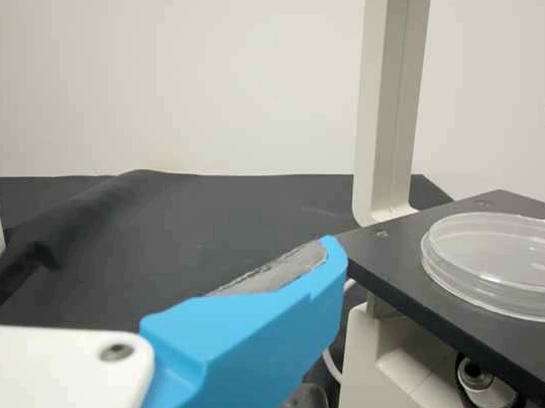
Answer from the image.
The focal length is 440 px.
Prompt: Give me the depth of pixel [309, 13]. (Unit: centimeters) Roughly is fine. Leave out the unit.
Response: 73

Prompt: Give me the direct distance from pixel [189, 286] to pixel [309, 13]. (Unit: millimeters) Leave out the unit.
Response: 496

